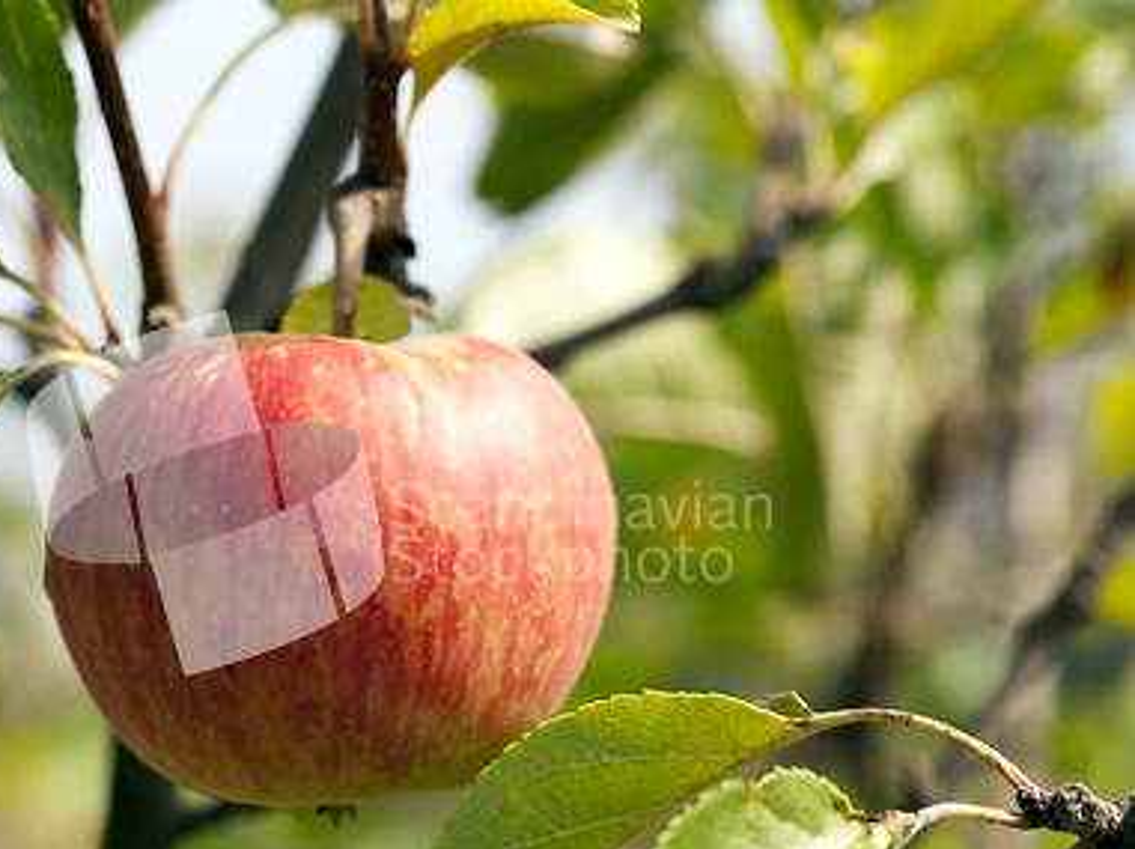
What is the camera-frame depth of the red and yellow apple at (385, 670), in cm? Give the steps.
Edge pixels: (44, 567), (616, 567)
Real size across the line of sight ≈ 7.1 cm
Apparent size = 616 − 44 = 572 px
Focal length ≈ 5510 px
Depth = focal length × real size / apparent size = 5510 × 7.1 / 572 = 68.4 cm
